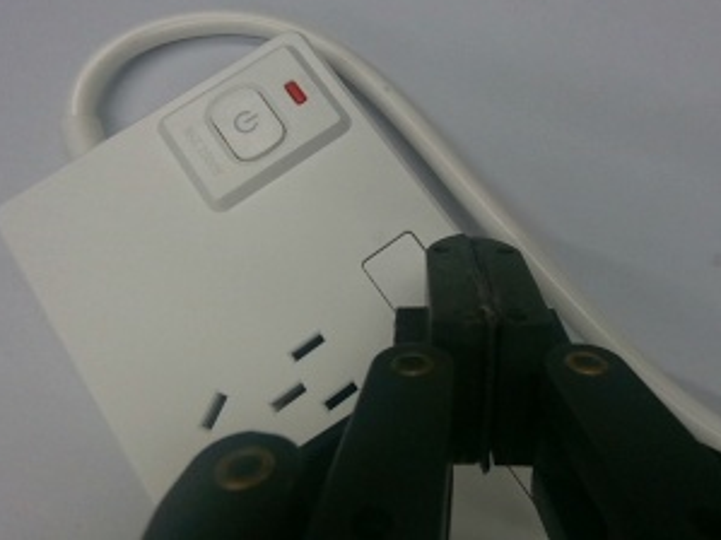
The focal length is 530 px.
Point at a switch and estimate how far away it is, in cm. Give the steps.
Location: (244, 121)
Edge pixels: (225, 138), (267, 107)
Size in pixels = sqrt((267 - 225)**2 + (138 - 107)**2) = 52 px
Real size ~ 1.2 cm
Depth = focal length * real size / size in pixels = 530 * 1.2 / 52 = 12.2 cm
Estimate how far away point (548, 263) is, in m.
0.12
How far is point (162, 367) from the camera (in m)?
0.11
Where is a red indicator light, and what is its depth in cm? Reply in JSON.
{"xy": [295, 90], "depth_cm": 12.5}
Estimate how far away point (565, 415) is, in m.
0.07
